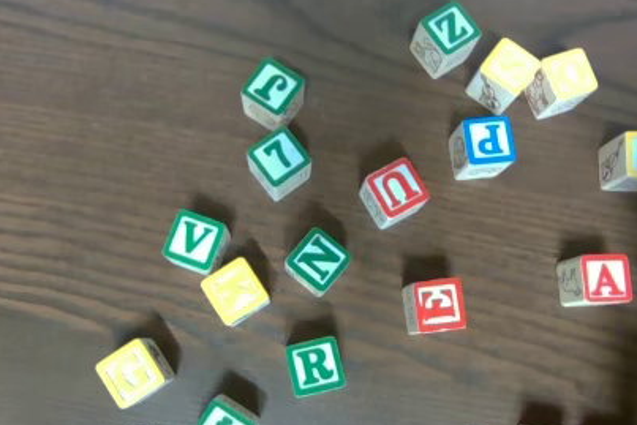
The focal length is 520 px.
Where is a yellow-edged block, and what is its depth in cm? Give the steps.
Position in the image: (233, 289)
Edges: (220, 269), (250, 315)
Span in pixels = √((250 - 220)² + (315 - 269)²) = 55 px
True span ≈ 3.2 cm
Depth = focal length · true span / span in pixels = 520 · 3.2 / 55 = 30.3 cm
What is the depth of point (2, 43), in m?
0.350
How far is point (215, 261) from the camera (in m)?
0.308
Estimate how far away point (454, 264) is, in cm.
33.7
